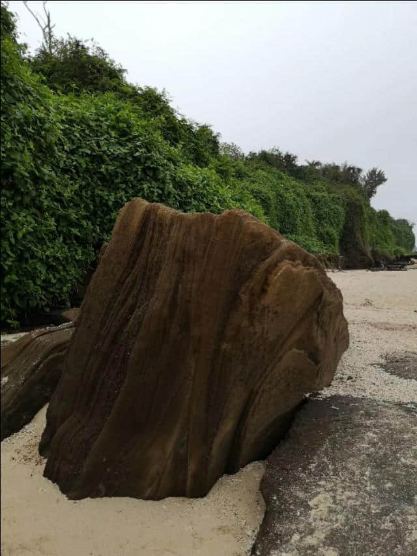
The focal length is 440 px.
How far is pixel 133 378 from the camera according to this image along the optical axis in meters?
2.27

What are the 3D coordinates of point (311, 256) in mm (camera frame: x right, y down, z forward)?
(721, -151, 3061)

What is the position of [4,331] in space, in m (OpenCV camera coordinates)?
(-1.35, 0.35, 2.88)

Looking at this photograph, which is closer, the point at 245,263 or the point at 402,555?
the point at 402,555

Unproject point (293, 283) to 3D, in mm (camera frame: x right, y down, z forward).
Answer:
(495, 34, 2535)

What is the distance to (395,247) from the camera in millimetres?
36250

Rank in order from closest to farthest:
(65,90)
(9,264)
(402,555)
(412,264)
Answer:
1. (402,555)
2. (9,264)
3. (65,90)
4. (412,264)

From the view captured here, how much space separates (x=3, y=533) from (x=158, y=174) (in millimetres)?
4670

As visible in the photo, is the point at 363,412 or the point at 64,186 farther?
the point at 64,186

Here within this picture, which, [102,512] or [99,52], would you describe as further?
[99,52]

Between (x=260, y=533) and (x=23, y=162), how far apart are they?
267 centimetres

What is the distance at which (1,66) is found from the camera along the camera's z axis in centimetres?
261

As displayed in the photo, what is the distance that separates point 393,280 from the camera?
41.4ft

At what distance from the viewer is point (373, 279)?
12.9 metres

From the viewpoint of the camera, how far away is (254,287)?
2.45 meters

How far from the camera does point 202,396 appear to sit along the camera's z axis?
2.35 metres

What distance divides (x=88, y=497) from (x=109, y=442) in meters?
0.26

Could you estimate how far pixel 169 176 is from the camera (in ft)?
18.3

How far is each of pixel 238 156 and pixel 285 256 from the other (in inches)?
902

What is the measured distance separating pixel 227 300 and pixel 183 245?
0.39 meters

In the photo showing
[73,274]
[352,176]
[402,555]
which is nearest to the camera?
[402,555]

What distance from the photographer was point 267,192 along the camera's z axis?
60.0 ft

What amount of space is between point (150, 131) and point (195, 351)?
172 inches
